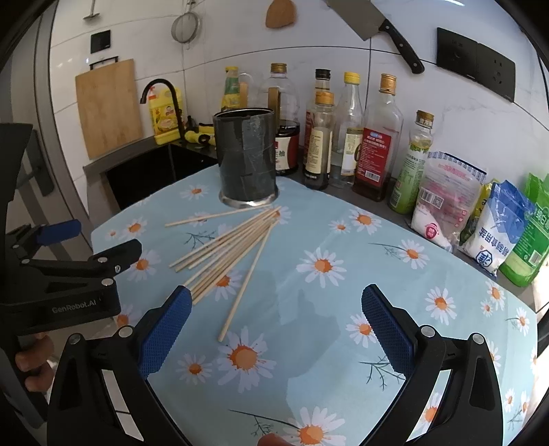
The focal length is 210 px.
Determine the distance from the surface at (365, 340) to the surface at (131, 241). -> roughly 244 mm
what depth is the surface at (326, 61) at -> roughly 352 mm
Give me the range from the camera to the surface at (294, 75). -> roughly 423 mm
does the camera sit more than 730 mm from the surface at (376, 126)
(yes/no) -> no
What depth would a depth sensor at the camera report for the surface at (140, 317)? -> roughly 206 mm
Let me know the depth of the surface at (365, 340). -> roughly 191 mm
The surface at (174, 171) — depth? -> roughly 820 mm
